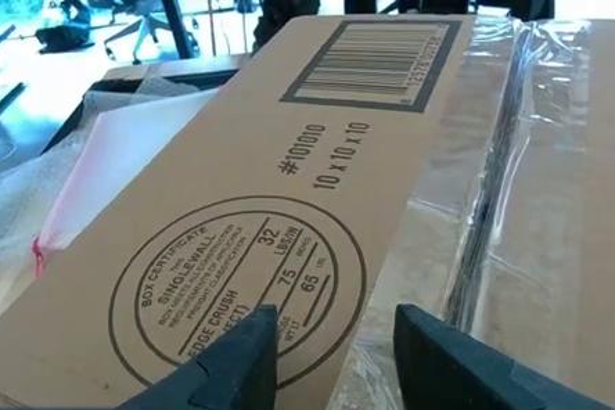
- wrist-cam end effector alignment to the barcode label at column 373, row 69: right: 31 millimeters, then up: 65 millimeters
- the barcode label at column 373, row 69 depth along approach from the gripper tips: 143 millimeters
